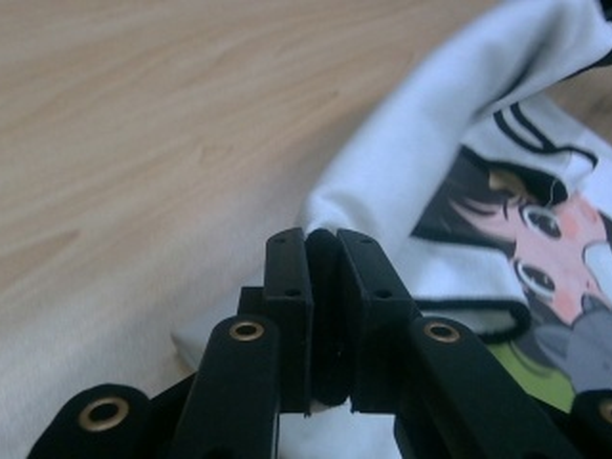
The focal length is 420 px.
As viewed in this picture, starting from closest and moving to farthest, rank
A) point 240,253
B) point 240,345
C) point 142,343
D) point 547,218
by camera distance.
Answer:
point 240,345
point 142,343
point 240,253
point 547,218

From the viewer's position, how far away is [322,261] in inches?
3.93

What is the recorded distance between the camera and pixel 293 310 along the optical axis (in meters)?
0.075

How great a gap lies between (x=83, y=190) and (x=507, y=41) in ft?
0.678

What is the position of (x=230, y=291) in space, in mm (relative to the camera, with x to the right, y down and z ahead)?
(-29, 24, 157)

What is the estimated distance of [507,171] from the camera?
0.838 feet

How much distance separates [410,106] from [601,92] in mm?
320

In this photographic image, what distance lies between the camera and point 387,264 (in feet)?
0.287

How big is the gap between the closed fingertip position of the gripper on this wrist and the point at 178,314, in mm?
63

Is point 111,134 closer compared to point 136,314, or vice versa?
point 136,314

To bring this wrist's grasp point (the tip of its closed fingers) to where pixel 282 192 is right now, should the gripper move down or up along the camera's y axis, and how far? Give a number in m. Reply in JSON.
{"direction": "up", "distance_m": 0.025}

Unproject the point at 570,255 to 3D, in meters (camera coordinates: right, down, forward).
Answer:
(0.140, 0.014, 0.228)

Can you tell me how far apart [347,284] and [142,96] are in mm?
174

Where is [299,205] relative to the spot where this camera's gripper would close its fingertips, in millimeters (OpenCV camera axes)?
(-5, -19, 82)

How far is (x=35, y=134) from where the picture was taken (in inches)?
6.89

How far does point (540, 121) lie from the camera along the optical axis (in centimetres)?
30.4

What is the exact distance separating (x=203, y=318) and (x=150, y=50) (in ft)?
0.564

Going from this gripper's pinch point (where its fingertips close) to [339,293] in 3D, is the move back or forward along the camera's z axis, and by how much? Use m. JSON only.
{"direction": "back", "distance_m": 0.023}

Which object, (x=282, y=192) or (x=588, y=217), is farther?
(x=588, y=217)

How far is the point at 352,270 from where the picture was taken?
8.5 cm

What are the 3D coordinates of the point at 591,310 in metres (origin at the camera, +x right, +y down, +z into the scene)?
(0.137, 0.039, 0.207)

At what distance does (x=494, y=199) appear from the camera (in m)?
0.238

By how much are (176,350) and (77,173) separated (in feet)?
0.296

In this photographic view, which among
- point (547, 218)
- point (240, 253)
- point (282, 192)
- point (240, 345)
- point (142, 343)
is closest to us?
point (240, 345)

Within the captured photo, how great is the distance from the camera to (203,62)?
241mm

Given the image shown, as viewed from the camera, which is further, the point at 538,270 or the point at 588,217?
the point at 588,217

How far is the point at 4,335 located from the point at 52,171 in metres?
0.072
